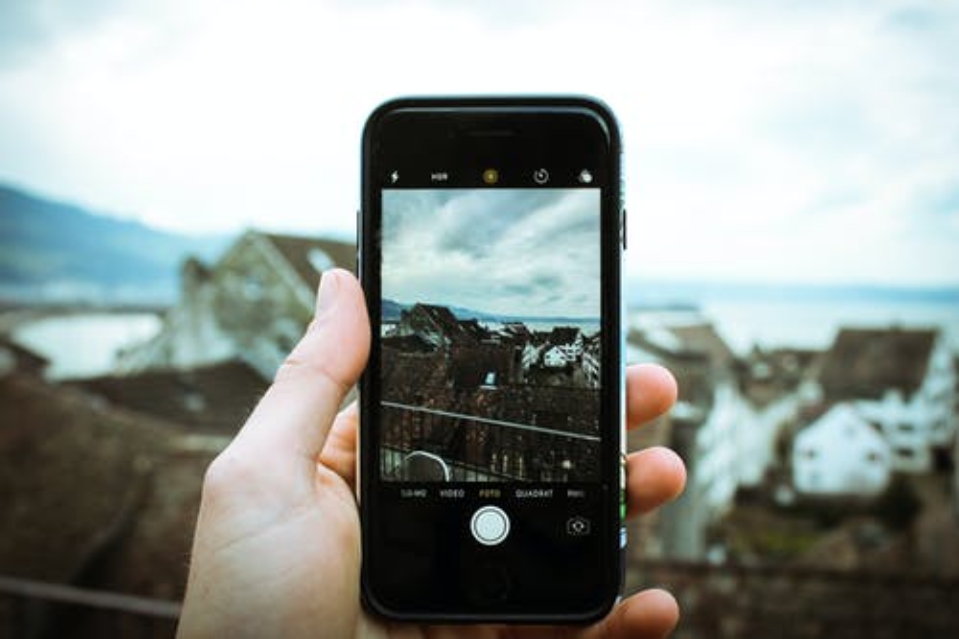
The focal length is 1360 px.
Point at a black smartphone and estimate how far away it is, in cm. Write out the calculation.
Location: (493, 361)
Endpoints: (493, 100), (493, 618)
Size in the image = 618 − 100 = 518 px
Physical size ≈ 13.8 cm
Depth = focal length × physical size ÷ size in the image = 1360 × 13.8 ÷ 518 = 36.2 cm
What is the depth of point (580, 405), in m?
0.362
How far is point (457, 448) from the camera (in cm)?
36.1
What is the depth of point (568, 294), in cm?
36.1
